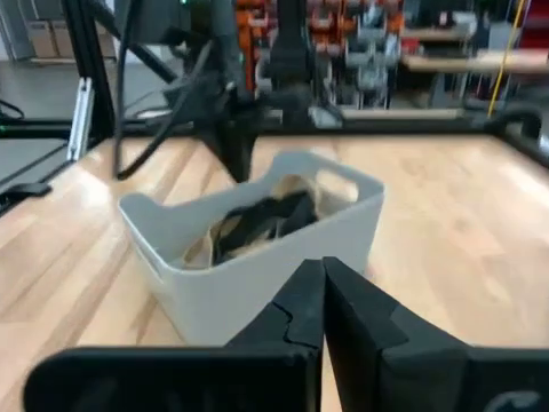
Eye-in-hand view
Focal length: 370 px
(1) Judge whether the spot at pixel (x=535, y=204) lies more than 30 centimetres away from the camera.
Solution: yes
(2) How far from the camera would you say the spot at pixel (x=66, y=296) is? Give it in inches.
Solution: The camera is 12 inches from the spot at pixel (x=66, y=296).
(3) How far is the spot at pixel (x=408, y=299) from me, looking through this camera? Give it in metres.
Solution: Roughly 0.30 metres.
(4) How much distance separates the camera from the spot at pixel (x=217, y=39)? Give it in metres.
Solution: Somewhere near 0.33 metres.
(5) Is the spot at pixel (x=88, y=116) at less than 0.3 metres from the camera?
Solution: no
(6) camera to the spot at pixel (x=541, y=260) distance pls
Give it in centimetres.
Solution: The camera is 34 centimetres from the spot at pixel (x=541, y=260).
